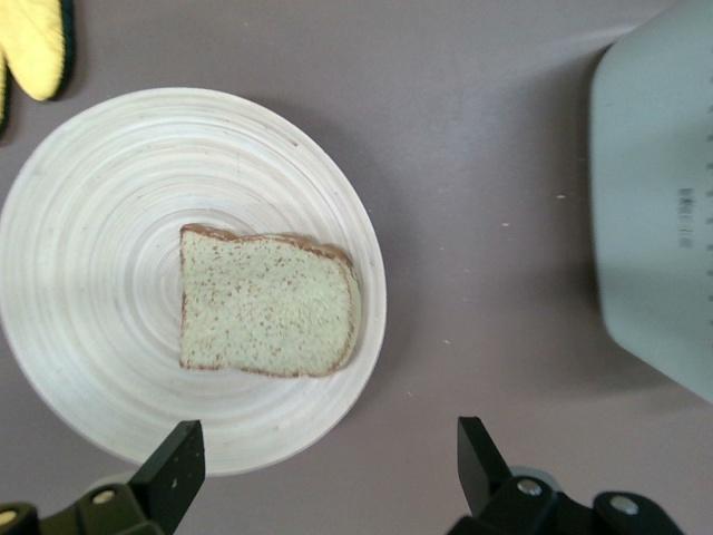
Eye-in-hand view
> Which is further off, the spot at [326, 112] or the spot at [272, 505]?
The spot at [272, 505].
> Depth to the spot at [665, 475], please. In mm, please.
382 millimeters.
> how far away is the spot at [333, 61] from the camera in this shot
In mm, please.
336 millimeters.
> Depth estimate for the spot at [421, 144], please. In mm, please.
343 millimeters.
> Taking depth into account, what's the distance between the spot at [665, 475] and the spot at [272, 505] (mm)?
359 millimeters.
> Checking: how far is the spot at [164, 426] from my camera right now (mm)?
369 millimeters.
